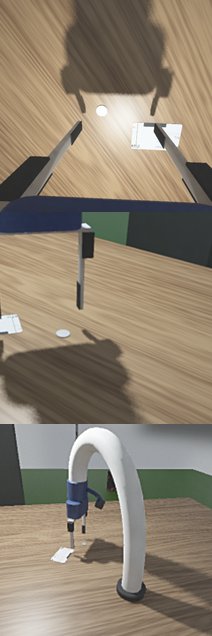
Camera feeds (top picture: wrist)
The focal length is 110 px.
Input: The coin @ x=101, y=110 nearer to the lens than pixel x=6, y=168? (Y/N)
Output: Y
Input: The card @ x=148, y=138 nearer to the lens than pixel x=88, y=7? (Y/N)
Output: N
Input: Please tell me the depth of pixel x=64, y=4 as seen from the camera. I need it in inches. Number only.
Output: 6.5
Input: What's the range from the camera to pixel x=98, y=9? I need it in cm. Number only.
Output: 16.1
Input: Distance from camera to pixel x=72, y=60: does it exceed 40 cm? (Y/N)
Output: N
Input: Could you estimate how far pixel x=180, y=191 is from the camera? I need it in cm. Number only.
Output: 22.8
